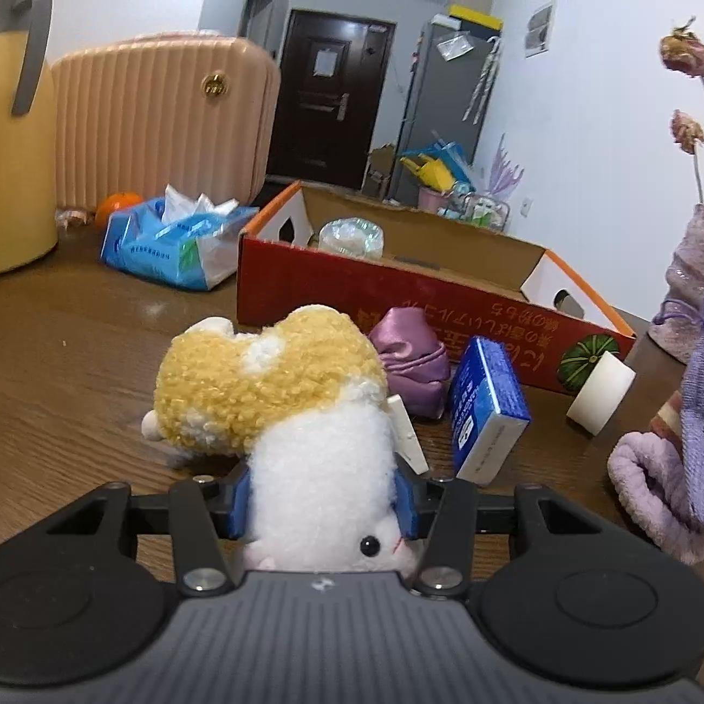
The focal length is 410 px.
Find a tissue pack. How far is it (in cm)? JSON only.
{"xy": [170, 243], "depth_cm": 32.3}
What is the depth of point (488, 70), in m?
2.14
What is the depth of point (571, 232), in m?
1.21
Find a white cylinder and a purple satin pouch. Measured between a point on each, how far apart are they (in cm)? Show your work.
White cylinder: at (600, 392), depth ≈ 23.8 cm
Purple satin pouch: at (408, 357), depth ≈ 23.0 cm
Gap across the image ≈ 14.9 cm
Depth gap = 23.8 - 23.0 = 0.8 cm
Total distance = √(gap across the image² + depth gap²) = √(14.9² + 0.8²) = 14.9 cm
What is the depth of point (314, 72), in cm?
365.6
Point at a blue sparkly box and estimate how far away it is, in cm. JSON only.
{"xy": [484, 401], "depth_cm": 19.4}
